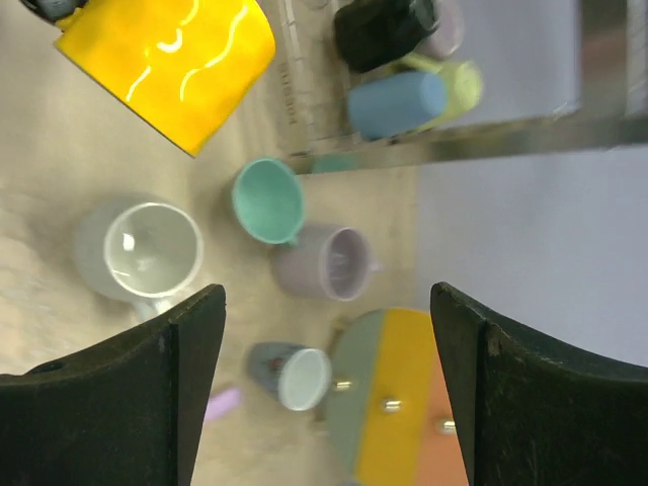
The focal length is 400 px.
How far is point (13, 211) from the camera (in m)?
0.320
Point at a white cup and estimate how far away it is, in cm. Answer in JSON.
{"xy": [136, 245], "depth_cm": 38.7}
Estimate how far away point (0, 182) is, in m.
0.313
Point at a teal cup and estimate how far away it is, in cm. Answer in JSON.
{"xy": [266, 192], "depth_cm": 46.6}
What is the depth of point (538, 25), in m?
0.580
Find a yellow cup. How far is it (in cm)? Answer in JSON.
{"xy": [180, 61], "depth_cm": 19.2}
